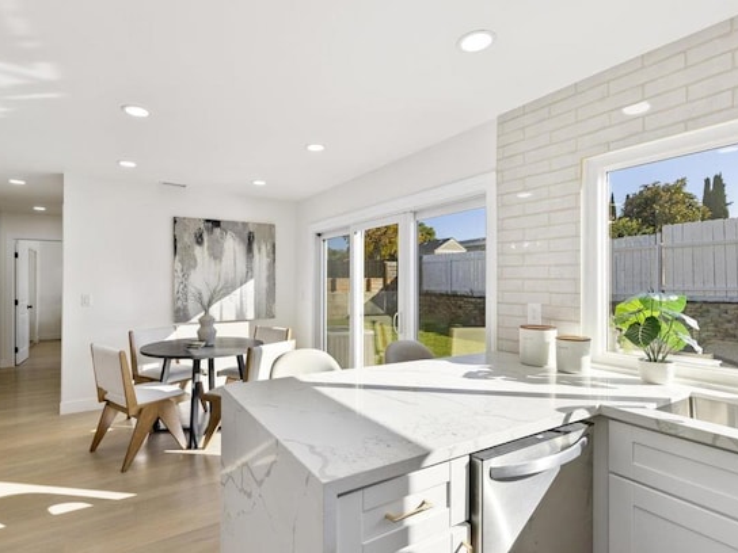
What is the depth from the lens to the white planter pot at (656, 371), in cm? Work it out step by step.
Opposite edges: (639, 371), (674, 371)
Physical span parallel to the image plane ≈ 14.6 cm
Span in pixels = 674 - 639 = 35 px
Focal length ≈ 410 px
Distance = focal length × physical span / span in pixels = 410 × 14.6 / 35 = 171.0 cm
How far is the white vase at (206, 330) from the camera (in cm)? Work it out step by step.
Opposite edges: (208, 312), (205, 345)
Physical span parallel to the image plane ≈ 29.5 cm
Span in pixels = √((208 - 205)² + (345 - 312)²) = 33 px
Distance = focal length × physical span / span in pixels = 410 × 29.5 / 33 = 366.5 cm
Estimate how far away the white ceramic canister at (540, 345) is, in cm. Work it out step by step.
Opposite edges: (538, 324), (538, 367)
Physical span parallel to the image plane ≈ 21.5 cm
Span in pixels = 367 - 324 = 43 px
Distance = focal length × physical span / span in pixels = 410 × 21.5 / 43 = 205.0 cm
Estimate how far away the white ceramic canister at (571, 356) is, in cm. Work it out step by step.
Opposite edges: (573, 335), (573, 373)
Physical span parallel to the image plane ≈ 17.8 cm
Span in pixels = 373 - 335 = 38 px
Distance = focal length × physical span / span in pixels = 410 × 17.8 / 38 = 192.1 cm
